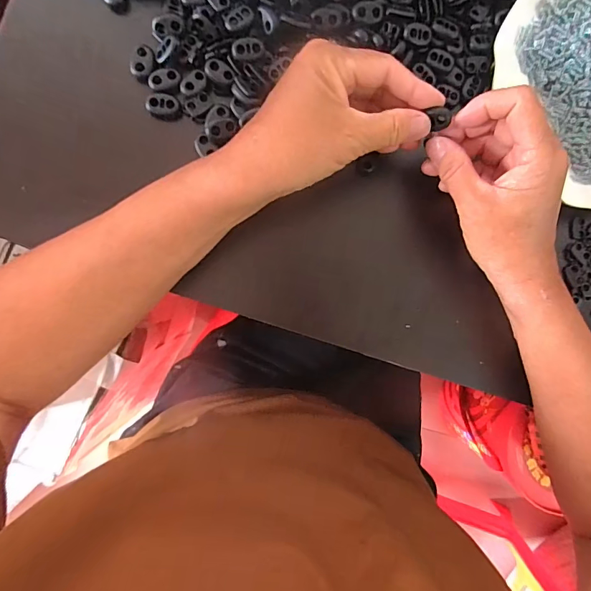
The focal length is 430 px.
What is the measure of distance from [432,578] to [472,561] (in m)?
0.05

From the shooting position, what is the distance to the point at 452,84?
313 millimetres

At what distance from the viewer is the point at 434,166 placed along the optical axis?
0.28 meters

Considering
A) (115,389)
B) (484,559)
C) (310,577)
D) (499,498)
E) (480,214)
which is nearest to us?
(310,577)

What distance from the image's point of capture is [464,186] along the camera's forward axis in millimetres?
258

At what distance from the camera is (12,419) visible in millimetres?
276

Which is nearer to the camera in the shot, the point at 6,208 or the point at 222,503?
the point at 222,503

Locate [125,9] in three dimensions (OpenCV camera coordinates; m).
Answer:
(-0.113, -0.196, 0.316)

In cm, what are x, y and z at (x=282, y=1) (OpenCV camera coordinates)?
(-0.6, -19.8, 29.5)

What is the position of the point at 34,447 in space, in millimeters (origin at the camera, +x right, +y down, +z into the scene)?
(-333, 200, 612)

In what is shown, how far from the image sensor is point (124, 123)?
32.5cm

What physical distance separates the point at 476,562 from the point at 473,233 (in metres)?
0.23

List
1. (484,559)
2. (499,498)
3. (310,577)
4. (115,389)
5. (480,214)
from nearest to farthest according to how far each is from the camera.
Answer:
(310,577), (480,214), (484,559), (115,389), (499,498)

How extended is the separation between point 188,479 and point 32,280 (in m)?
0.14

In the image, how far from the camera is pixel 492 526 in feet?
3.14

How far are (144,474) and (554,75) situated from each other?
39.7 centimetres

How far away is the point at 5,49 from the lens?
1.018 ft

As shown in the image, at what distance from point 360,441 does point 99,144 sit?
0.32 metres

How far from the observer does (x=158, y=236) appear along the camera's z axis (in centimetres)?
25.0

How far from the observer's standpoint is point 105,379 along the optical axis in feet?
2.00

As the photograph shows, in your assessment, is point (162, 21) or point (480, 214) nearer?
point (480, 214)

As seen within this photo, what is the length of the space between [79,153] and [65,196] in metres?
0.03

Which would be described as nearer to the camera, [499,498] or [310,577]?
[310,577]
